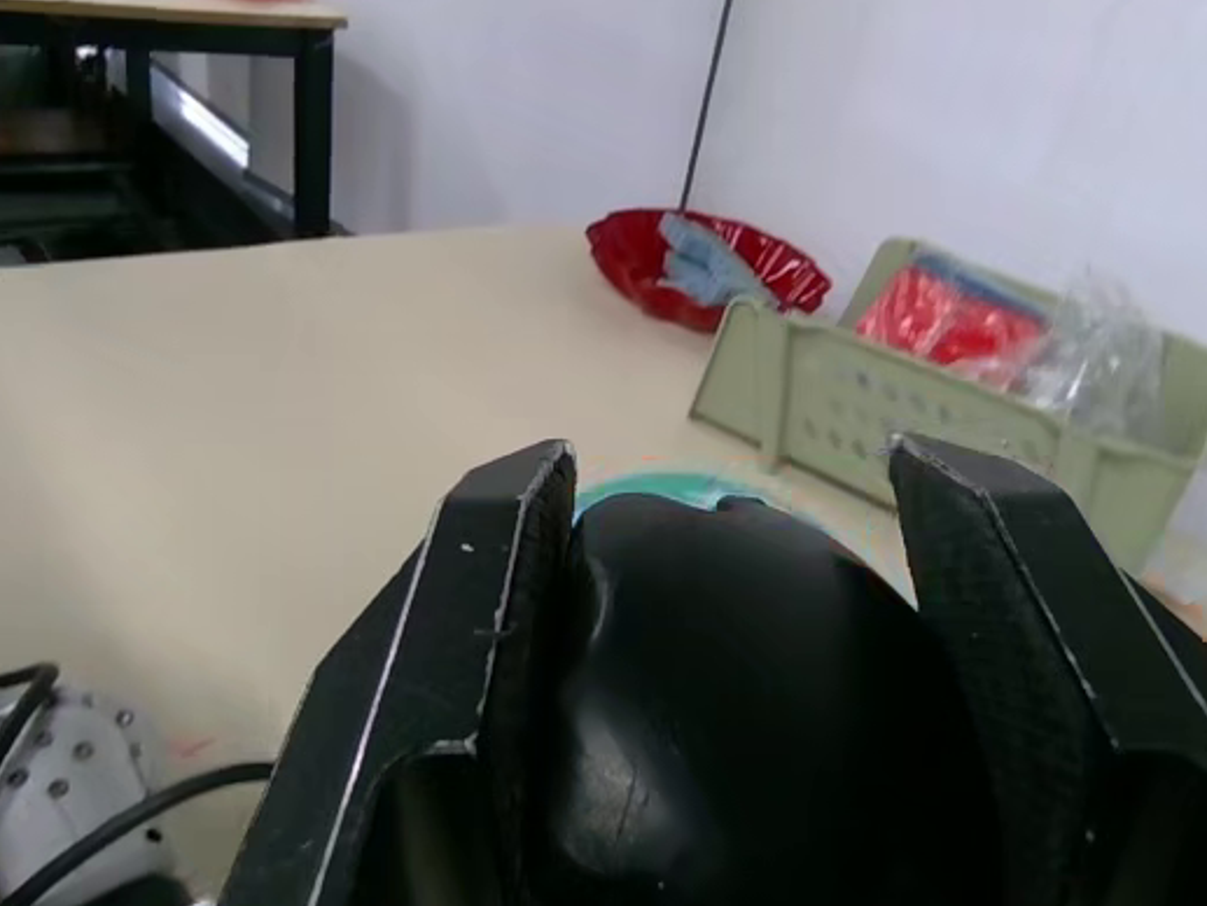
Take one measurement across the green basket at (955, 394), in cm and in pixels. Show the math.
True size ≈ 28.9 cm
Endpoints: (728, 313), (1189, 478)
Size in pixels = √((1189 - 728)² + (478 - 313)²) = 490 px
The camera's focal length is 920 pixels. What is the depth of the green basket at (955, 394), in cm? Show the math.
Depth = focal length · true size / size in pixels = 920 · 28.9 / 490 = 54.3 cm
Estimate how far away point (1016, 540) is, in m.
0.07
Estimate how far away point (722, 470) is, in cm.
62.1
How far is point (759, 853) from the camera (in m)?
0.06
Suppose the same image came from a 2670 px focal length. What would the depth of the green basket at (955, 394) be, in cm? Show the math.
Depth = focal length · true size / size in pixels = 2670 · 28.9 / 490 = 157.5 cm
